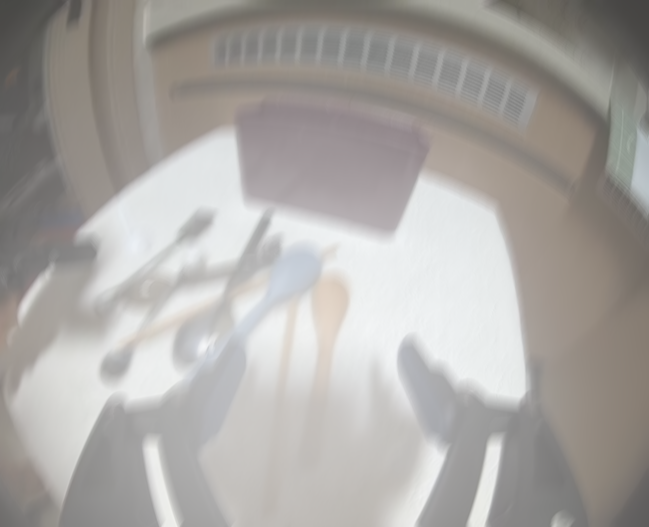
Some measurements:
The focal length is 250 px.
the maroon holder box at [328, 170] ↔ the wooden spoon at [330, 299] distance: 5 inches
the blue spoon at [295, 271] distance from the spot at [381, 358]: 4 inches
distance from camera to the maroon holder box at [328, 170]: 8 inches
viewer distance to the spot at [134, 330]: 6 inches
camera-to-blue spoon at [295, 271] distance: 7 inches
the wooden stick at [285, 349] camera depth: 6 inches
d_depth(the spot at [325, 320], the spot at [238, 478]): 3 inches
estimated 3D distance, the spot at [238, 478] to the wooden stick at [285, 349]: 4 inches
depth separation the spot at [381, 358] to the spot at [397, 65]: 4 inches
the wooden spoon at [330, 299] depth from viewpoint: 7 inches
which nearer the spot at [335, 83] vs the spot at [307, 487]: the spot at [307, 487]
